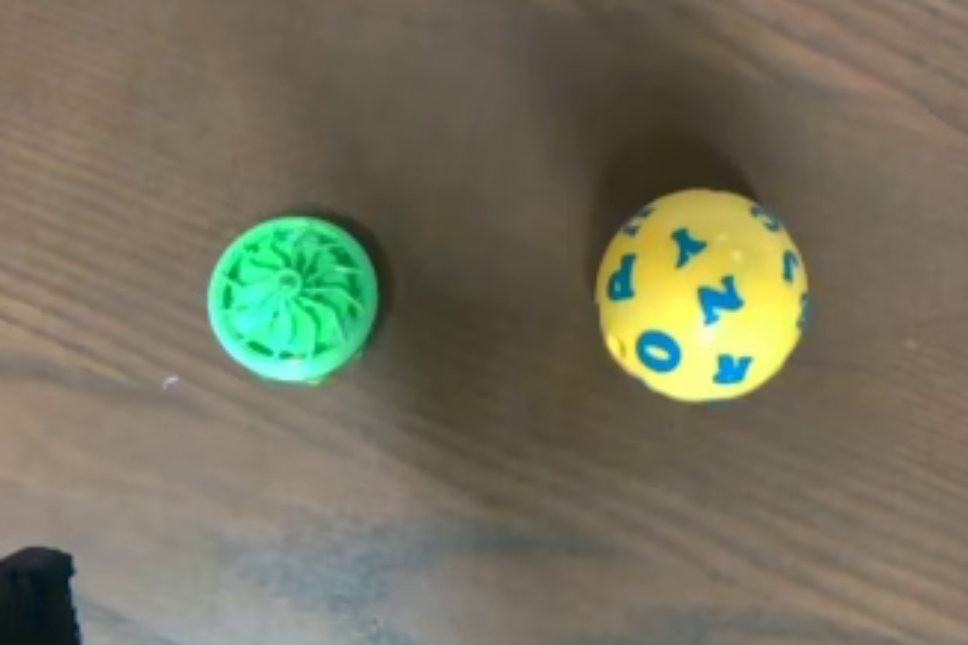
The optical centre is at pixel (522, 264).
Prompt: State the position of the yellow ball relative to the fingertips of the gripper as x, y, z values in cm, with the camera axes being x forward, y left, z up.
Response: (17.7, -5.2, 3.0)

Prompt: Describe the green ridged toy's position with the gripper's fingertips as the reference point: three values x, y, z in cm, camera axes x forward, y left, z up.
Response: (20.2, 7.0, 2.9)

